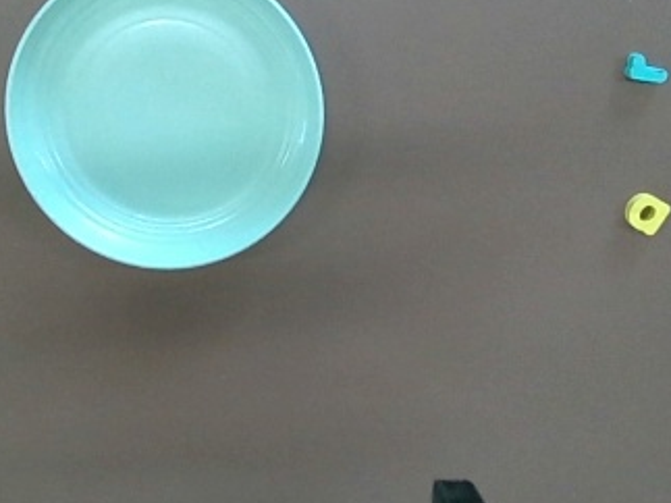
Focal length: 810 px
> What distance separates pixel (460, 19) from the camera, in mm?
518
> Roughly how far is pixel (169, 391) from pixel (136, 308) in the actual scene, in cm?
6.7
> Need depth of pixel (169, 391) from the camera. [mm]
572
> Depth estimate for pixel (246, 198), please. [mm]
527
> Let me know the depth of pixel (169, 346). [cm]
56.2
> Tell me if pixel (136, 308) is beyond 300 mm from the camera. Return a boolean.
True
